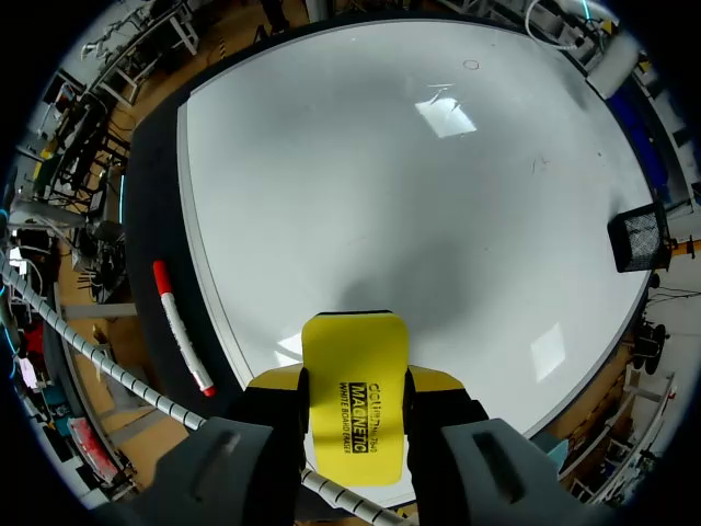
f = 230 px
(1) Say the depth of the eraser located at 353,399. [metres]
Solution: Roughly 0.09 metres.
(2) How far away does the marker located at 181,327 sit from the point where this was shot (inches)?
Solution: Roughly 7 inches from the viewpoint.
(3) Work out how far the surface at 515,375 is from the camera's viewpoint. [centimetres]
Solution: The depth is 16 centimetres.
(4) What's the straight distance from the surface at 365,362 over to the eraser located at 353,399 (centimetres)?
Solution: approx 2 centimetres
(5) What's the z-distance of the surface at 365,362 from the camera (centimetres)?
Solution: Close to 9 centimetres.
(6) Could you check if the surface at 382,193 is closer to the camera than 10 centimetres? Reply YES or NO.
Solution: NO
